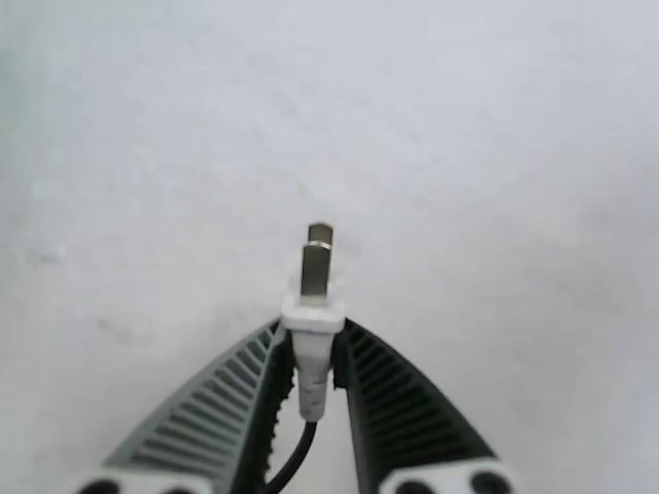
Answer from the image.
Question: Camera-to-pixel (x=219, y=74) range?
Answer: Approximately 21.1 cm

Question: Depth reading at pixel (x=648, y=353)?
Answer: Approximately 18.7 cm

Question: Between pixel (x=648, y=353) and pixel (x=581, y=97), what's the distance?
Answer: Approximately 10.6 cm

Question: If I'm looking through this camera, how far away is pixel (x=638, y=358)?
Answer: Approximately 18.8 cm

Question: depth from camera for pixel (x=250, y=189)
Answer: Approximately 21.1 cm

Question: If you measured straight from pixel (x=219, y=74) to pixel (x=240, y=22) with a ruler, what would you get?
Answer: Approximately 2.4 cm

